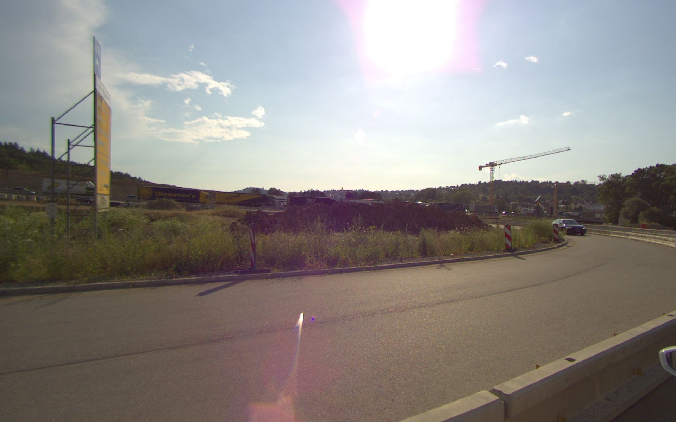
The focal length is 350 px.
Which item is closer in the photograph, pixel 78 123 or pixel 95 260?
pixel 95 260

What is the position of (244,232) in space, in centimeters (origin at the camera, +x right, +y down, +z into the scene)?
(-265, 52, 955)

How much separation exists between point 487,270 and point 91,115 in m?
11.3

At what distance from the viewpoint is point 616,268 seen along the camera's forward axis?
10.7 m

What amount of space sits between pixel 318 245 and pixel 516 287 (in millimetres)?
5857

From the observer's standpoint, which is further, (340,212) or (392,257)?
(340,212)

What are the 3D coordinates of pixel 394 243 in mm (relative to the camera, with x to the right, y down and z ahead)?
(2188, 1169, 13947)

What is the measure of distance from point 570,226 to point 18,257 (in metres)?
40.1

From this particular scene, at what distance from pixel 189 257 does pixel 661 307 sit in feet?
31.7

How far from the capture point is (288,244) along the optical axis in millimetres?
10199

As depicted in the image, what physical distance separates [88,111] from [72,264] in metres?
3.78

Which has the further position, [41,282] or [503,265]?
[503,265]

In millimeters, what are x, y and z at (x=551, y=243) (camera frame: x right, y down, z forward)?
(12191, 1643, 20039)

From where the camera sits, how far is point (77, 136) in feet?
29.6

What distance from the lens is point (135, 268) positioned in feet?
27.9

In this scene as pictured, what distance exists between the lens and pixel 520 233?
838 inches

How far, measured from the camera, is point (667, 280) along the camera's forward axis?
8638mm

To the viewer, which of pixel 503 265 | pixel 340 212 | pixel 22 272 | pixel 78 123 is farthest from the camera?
pixel 340 212

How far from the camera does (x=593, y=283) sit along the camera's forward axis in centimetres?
811

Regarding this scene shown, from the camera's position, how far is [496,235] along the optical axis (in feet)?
63.0

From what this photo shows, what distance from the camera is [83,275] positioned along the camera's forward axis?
7545 mm

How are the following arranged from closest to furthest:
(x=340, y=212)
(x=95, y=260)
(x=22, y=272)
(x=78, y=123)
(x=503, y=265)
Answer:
(x=22, y=272) → (x=95, y=260) → (x=78, y=123) → (x=503, y=265) → (x=340, y=212)

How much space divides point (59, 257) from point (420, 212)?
2608 cm
